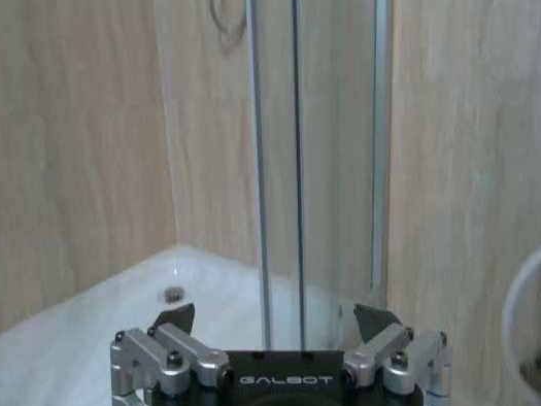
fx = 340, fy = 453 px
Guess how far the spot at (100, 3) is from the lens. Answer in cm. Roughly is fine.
98 centimetres
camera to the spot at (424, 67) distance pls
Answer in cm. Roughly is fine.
74 centimetres
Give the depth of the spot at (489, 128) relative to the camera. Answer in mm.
696 millimetres
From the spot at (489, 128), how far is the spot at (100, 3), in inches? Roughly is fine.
42 inches
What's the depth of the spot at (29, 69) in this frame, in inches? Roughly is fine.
34 inches
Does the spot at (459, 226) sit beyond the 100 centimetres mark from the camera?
no
